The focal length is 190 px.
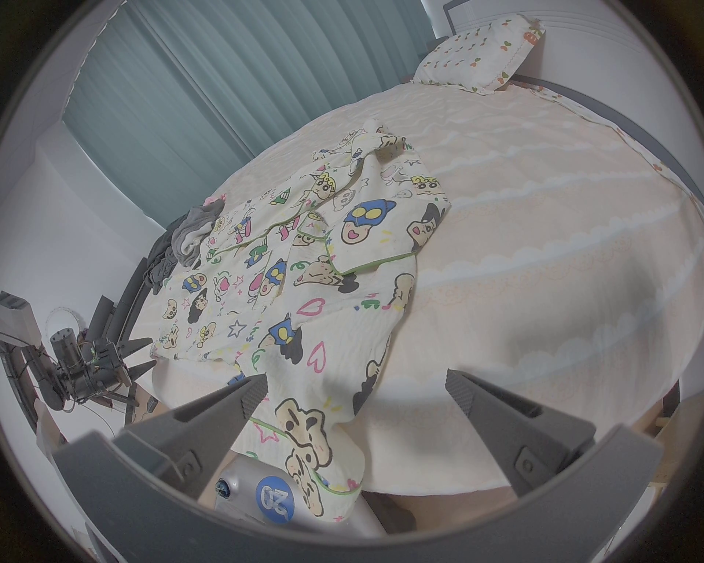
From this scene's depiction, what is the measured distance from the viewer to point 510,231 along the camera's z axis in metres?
0.13

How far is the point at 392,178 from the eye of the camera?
0.747ft

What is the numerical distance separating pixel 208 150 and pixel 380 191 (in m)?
1.91

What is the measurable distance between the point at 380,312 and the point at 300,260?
11.1cm

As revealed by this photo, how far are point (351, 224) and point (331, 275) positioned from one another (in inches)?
1.95

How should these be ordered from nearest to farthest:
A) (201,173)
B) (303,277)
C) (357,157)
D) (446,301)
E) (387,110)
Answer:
(446,301)
(303,277)
(357,157)
(387,110)
(201,173)

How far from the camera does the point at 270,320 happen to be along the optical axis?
7.02 inches

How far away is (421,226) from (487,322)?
0.306ft

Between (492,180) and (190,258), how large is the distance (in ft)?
2.35

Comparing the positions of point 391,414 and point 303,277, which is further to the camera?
point 303,277

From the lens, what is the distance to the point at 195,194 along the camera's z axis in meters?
1.52

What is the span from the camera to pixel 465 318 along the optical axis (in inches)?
4.51

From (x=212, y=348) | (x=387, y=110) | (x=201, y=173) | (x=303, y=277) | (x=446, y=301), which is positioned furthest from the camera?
(x=201, y=173)

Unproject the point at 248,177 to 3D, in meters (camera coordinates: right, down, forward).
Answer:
(-0.465, -0.471, 0.731)

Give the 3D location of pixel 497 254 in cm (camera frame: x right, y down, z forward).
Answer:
(11.4, -2.2, 12.5)

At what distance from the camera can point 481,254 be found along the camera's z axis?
0.13 m

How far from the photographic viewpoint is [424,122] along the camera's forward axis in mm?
306

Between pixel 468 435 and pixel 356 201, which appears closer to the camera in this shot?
pixel 468 435

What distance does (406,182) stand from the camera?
20.9 cm

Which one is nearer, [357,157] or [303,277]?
[303,277]

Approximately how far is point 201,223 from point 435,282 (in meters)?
0.70

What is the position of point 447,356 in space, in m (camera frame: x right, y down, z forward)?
(0.060, 0.046, 0.108)

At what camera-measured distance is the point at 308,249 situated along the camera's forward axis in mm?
211
